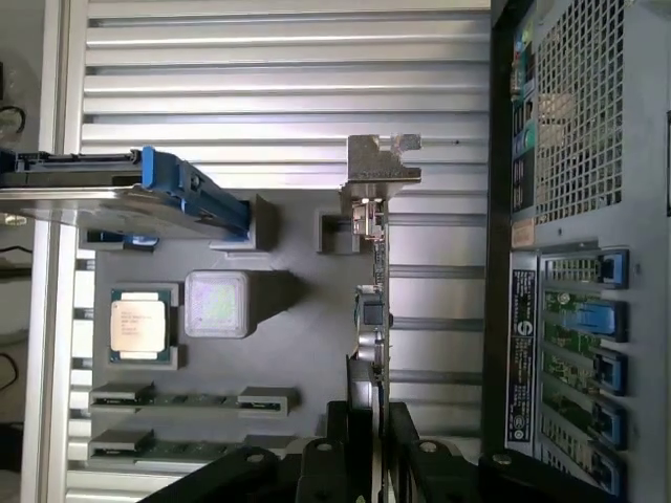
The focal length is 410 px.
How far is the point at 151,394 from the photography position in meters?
0.305

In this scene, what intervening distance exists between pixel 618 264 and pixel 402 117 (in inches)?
7.79

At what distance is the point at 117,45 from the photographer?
1.106 feet

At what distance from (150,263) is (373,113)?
0.206 meters

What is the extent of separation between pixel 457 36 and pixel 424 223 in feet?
0.481

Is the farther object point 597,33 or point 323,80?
point 323,80

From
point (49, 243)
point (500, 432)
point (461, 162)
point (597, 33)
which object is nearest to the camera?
point (597, 33)

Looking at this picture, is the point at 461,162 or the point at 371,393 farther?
the point at 461,162

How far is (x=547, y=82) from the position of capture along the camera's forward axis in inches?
9.17

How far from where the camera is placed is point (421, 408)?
302 mm

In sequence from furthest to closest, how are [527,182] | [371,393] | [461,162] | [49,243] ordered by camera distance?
[49,243]
[461,162]
[527,182]
[371,393]

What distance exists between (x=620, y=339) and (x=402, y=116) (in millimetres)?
217

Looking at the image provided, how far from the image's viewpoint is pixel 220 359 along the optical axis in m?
0.307

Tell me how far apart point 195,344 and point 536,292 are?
0.811 feet

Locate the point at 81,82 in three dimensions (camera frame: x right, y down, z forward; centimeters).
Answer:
(-20.9, -14.4, 33.7)

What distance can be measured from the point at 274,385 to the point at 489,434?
15.6cm

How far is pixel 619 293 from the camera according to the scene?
0.162 metres

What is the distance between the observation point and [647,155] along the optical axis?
14.9 cm

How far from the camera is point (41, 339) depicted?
0.329 m

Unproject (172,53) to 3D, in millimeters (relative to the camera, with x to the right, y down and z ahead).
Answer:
(-131, -164, 332)

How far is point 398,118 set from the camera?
0.314 metres

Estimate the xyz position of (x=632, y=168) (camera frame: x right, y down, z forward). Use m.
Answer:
(0.114, -0.034, 0.156)

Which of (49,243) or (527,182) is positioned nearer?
(527,182)
